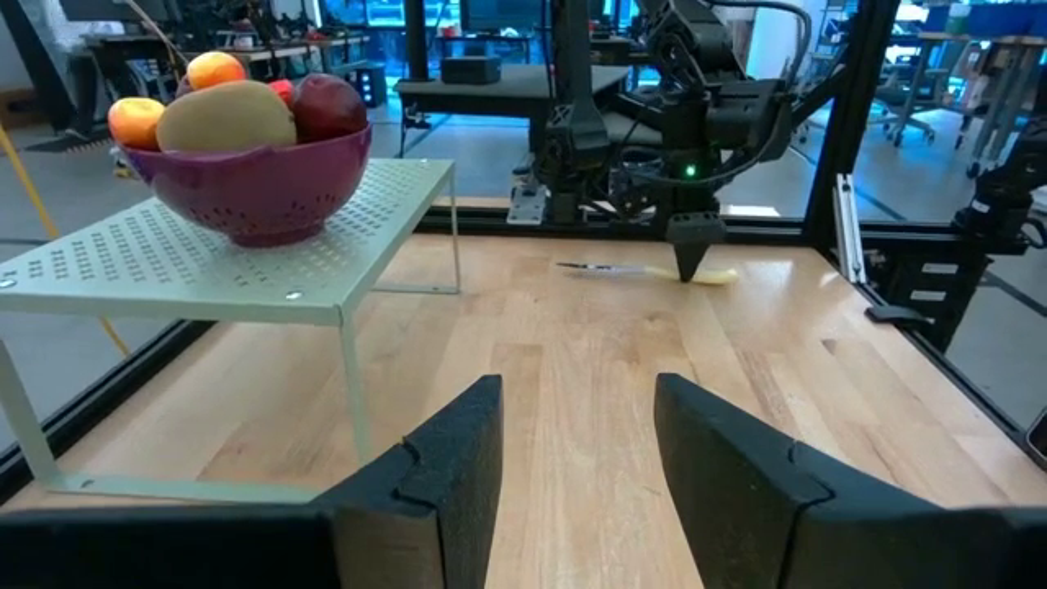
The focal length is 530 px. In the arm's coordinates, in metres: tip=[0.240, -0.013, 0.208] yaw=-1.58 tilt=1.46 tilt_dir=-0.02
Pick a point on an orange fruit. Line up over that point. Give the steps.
Orange fruit: pixel (136, 113)
Spot straight below the gripper: below the picture
Gap right in the picture ≈ -0.227 m
Gap up in the picture ≈ 0.217 m
Picture right, in the arm's axes = (cos(yaw), sin(yaw)) = (cos(-1.58), sin(-1.58)) = (-0.009, -1.000)
Picture up, in the arm's axes = (-sin(yaw), cos(yaw)) = (1.000, -0.009)
Move = gap right × picture right + gap up × picture up = -0.227 × (-0.009, -1.000) + 0.217 × (1.000, -0.009) = (0.219, 0.225) m
Goal = tip + move = (0.240, -0.013) + (0.219, 0.225) = (0.459, 0.212) m
Length of the move = √(0.219² + 0.225²) = 0.314 m
Lined up before moving (within 0.02 m)? 0.314 ≥ 0.02, so no
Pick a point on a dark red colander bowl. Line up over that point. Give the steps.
Dark red colander bowl: pixel (264, 195)
Spot straight below the gripper: below the picture
Gap right in the picture ≈ -0.160 m
Gap up in the picture ≈ 0.208 m
Picture right, in the arm's axes = (cos(yaw), sin(yaw)) = (cos(-1.58), sin(-1.58)) = (-0.009, -1.000)
Picture up, in the arm's axes = (-sin(yaw), cos(yaw)) = (1.000, -0.009)
Move = gap right × picture right + gap up × picture up = -0.160 × (-0.009, -1.000) + 0.208 × (1.000, -0.009) = (0.209, 0.158) m
Goal = tip + move = (0.240, -0.013) + (0.209, 0.158) = (0.449, 0.145) m
Length of the move = √(0.209² + 0.158²) = 0.262 m
Lined up before moving (within 0.02 m)? 0.262 ≥ 0.02, so no
